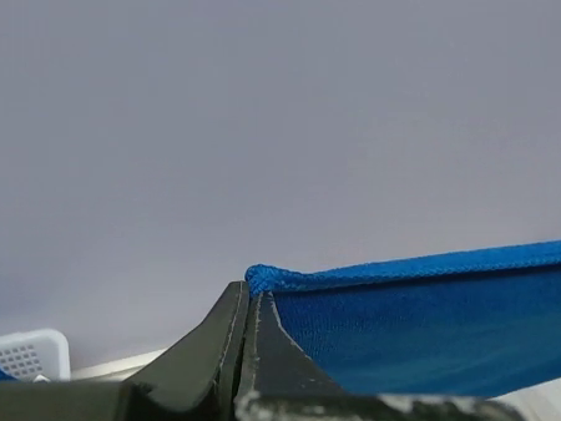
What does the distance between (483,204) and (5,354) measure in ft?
2.541

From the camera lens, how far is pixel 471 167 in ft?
2.487

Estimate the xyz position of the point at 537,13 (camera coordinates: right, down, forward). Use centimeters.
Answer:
(31.4, -24.0, 61.8)

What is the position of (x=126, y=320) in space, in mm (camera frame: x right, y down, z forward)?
(-234, 168, 729)

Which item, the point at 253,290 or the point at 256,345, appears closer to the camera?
the point at 256,345

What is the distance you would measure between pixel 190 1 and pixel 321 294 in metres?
0.408

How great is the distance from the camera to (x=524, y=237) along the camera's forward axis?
0.938 metres

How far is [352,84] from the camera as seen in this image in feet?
1.944

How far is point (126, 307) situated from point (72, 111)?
1.050ft

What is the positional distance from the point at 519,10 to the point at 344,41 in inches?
8.97

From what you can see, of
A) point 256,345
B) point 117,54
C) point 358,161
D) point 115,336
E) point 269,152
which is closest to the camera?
point 256,345

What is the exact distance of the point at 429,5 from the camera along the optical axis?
565mm

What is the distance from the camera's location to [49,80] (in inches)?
18.78

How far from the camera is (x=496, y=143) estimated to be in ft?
2.435

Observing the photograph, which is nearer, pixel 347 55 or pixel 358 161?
pixel 347 55

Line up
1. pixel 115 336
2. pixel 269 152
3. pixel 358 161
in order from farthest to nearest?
1. pixel 115 336
2. pixel 358 161
3. pixel 269 152

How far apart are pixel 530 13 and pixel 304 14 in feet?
0.967

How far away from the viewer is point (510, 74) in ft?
2.179

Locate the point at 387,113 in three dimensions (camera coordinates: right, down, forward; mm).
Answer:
(136, -122, 639)

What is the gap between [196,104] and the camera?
21.39 inches

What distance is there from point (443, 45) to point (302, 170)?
0.738 ft

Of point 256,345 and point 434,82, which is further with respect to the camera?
point 434,82

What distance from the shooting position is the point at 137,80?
1.658ft
